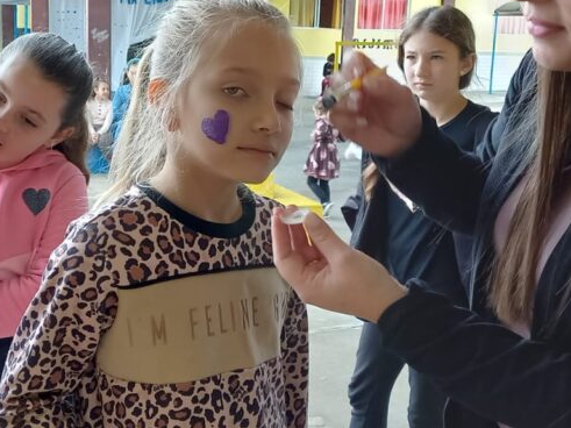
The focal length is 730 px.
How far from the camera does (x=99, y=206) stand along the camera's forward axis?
128 centimetres

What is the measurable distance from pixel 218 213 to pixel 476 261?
1.48ft

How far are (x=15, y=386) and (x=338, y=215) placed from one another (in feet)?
20.4

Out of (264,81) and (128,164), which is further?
(128,164)

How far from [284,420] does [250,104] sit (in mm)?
592

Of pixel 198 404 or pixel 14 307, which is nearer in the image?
pixel 198 404

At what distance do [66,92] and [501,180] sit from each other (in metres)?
1.01

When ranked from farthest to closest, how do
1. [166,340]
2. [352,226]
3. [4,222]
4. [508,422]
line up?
[352,226], [4,222], [166,340], [508,422]

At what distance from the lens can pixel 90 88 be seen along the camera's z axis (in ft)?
6.04

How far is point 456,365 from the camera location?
977 millimetres

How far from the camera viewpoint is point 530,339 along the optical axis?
3.42ft

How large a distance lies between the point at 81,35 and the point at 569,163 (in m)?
15.0

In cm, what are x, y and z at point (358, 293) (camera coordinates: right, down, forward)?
(10, 11, 104)

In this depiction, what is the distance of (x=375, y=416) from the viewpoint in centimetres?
258

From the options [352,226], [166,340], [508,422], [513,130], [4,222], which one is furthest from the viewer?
[352,226]

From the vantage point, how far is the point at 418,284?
1050mm

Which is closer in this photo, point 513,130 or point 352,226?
point 513,130

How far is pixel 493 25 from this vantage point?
19.1 meters

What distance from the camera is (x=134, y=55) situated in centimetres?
1440

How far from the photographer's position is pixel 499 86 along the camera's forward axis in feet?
64.4

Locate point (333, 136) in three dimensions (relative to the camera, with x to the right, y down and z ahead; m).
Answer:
(0.43, -0.72, 6.77)

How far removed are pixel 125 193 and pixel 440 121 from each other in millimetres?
1706

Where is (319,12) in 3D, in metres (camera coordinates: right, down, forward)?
(0.82, -5.03, 18.13)
